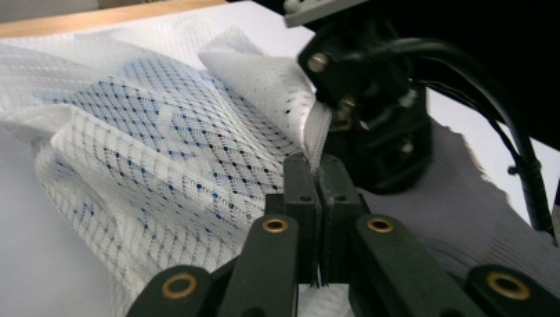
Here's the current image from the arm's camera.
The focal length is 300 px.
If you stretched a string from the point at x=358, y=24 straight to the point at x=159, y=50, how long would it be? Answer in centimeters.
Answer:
My estimate is 29.9 centimeters.
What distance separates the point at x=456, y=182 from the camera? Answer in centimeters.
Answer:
Looks like 12.6 centimeters.
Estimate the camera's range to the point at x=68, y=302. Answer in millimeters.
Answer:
150 millimeters, roughly.
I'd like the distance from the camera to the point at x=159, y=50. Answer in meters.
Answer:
Close to 0.345 meters.
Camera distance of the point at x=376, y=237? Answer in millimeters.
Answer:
66 millimeters.
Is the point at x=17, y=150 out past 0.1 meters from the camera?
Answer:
Yep.
